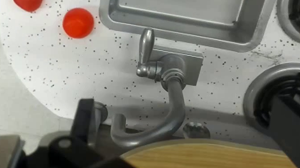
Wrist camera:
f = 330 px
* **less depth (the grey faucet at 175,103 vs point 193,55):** grey faucet at 175,103
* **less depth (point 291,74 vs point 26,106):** point 291,74
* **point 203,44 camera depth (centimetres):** 51
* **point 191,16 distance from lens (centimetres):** 56
